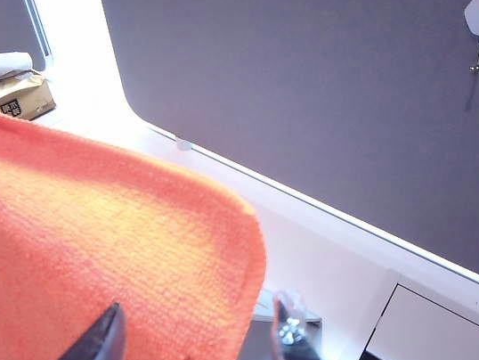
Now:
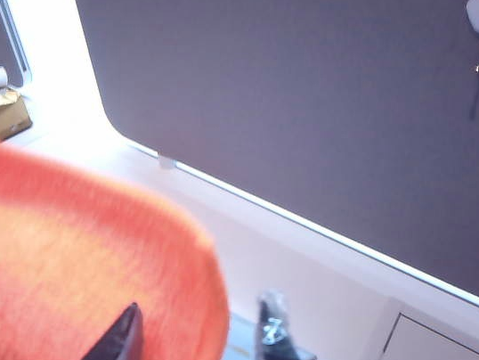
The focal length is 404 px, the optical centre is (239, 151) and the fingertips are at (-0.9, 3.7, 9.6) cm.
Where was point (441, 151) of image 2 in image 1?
[438, 140]
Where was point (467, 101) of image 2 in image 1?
[464, 96]
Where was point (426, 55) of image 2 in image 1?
[428, 54]
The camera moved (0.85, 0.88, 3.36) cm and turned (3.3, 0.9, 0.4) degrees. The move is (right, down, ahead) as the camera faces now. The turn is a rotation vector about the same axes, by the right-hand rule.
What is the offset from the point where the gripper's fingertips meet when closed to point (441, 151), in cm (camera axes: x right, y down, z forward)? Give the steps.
In image 1: (438, 140)
Lens distortion: small, but there's too little parallax to triangulate reliably
Depth ~ 29.6 cm
Right of the camera = (x - centre x) * depth / focal length = (441 - 239) * 29.6 / 404 = 14.8 cm
Down from the camera = (y - centre y) * depth / focal length = (151 - 151) * 29.6 / 404 = 0.0 cm
Offset = (right, down, depth) - fingertips = (14.8, 0.0, 29.6) - (-0.9, 3.7, 9.6) = (15.7, -3.7, 20.0) cm
Would the fingertips close on that exact spot? no
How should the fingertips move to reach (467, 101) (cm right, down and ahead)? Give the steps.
In image 1: (464, 96)
Lens distortion: small
Corrected for the turn = (464, 96) rotated by (-3.3, -0.9, -0.4) degrees = (454, 118)
Disparity in y = 118 - 101 = 17 px
Pixels from centre = 118 - 151 = -33 px
Depth = (focal length * move down - pixels from centre * move ahead) / disparity = (404 * 0.88 - (-33) * 3.36) / 17 = (355.52 - (-110.88)) / 17 = 466.4 / 17 = 27.4 cm
Right of the camera = (x - centre x) * depth / focal length = (467 - 239) * 27.4 / 404 = 15.5 cm
Down from the camera = (y - centre y) * depth / focal length = (101 - 151) * 27.4 / 404 = -3.4 cm
Offset = (right, down, depth) - fingertips = (15.5, -3.4, 27.4) - (-0.9, 3.7, 9.6) = (16.4, -7.1, 17.8) cm
Would the fingertips close on that exact spot? no
